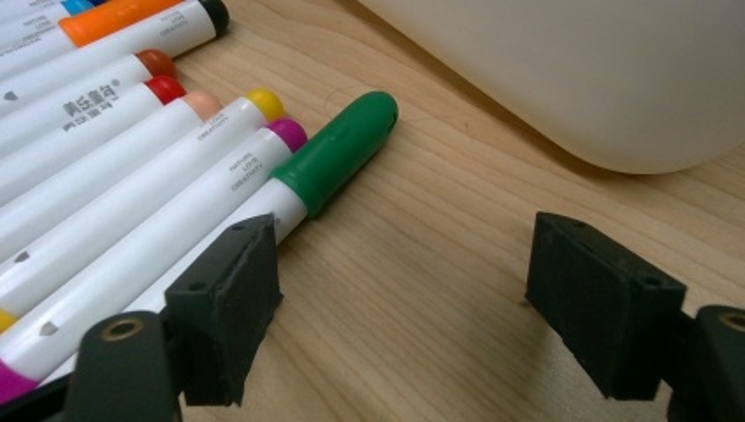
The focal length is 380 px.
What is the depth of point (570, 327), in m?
0.075
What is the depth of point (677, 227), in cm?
11.4
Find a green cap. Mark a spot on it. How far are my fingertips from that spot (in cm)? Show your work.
Where the fingertips would meet: at (402, 233), depth ~ 11.2 cm
Green cap: at (322, 166), depth ~ 10.9 cm
Forward = object depth - fingertip depth = 10.9 - 11.2 = -0.3 cm
Right of the fingertips ~ -2.3 cm
Down from the fingertips ~ -1.9 cm
Distance = sqrt(forward**2 + right**2 + down**2) = sqrt((-0.3)**2 + (-2.3)**2 + (-1.9)**2) = 3.0 cm
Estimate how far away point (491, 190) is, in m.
0.121
